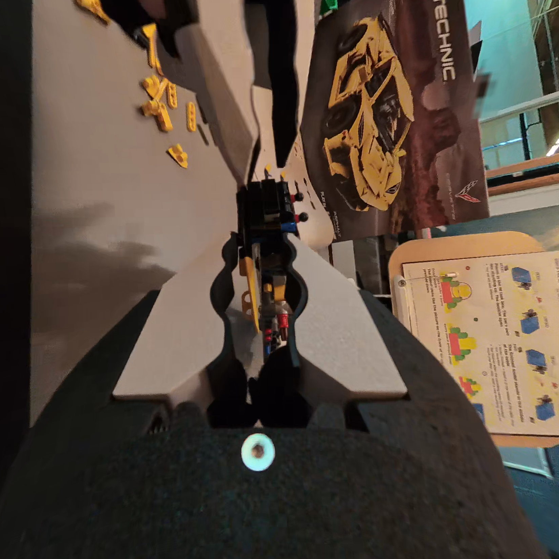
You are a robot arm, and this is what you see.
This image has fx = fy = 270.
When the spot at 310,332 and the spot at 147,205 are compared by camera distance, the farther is the spot at 147,205.
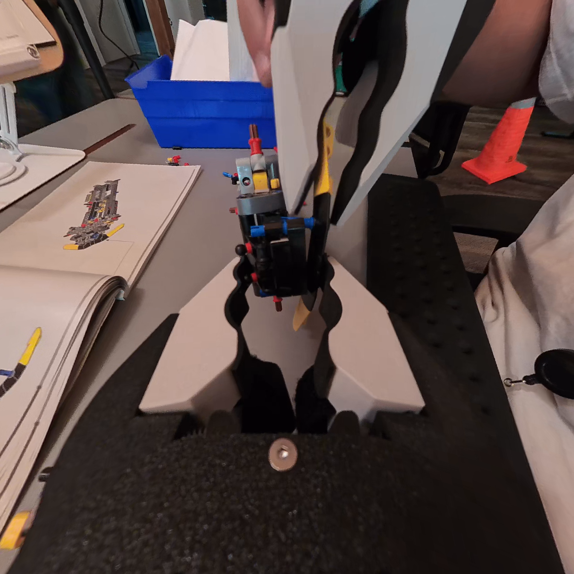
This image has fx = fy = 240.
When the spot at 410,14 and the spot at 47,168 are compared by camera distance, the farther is the spot at 47,168.
